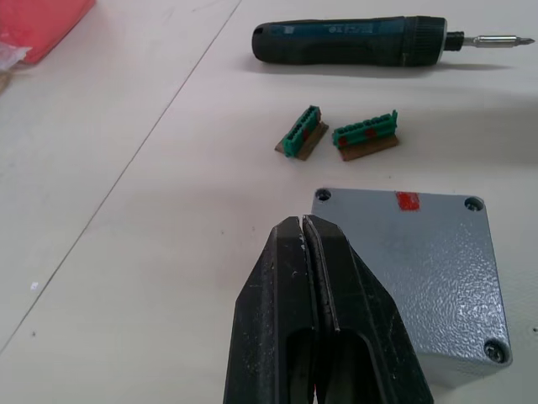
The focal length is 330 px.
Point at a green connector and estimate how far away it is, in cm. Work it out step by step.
Location: (382, 126)
Edges: (333, 142), (396, 121)
Size in pixels = sqrt((396 - 333)^2 + (142 - 121)^2) = 66 px
Real size: about 4.8 cm
Depth = focal length * real size / size in pixels = 330 * 4.8 / 66 = 24.0 cm
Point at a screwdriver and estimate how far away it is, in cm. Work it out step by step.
Location: (395, 41)
Edges: (393, 18), (393, 65)
Size in pixels = 65 - 18 = 47 px
Real size: about 3.8 cm
Depth = focal length * real size / size in pixels = 330 * 3.8 / 47 = 26.7 cm
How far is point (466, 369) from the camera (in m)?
0.118
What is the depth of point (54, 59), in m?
0.443
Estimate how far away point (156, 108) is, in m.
0.330
